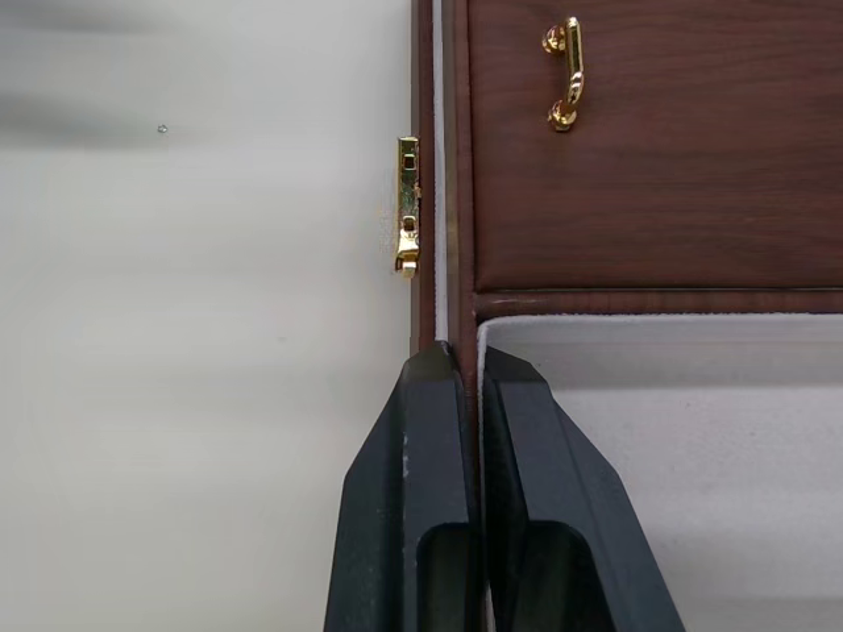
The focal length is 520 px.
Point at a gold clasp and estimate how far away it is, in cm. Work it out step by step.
Pixel: (407, 207)
Endpoints: (406, 273), (411, 136)
Apparent span = √((411 - 406)² + (273 - 136)²) = 137 px
Physical span ≈ 3.6 cm
Depth = focal length × physical span / apparent span = 520 × 3.6 / 137 = 13.7 cm
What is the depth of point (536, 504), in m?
0.060
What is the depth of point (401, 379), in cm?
8.0
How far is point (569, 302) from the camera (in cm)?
8.2
